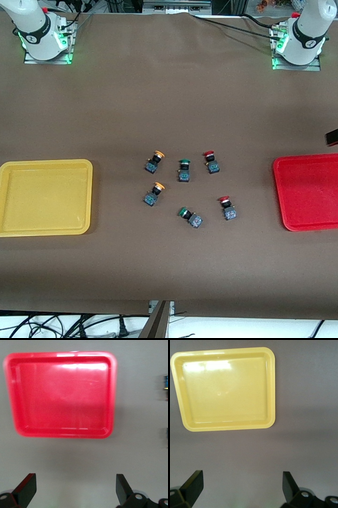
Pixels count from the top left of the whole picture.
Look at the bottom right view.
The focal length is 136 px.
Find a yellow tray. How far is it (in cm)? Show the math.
Position in the image: (271, 385)
Edges: (176, 392), (275, 387)
Size in the image = √((275 − 176)² + (392 − 387)²) = 99 px
Physical size ≈ 33.4 cm
Distance = focal length × physical size / size in the image = 136 × 33.4 / 99 = 45.9 cm
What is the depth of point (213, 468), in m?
0.572
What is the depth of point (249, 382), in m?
0.471
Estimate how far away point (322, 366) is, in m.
0.452
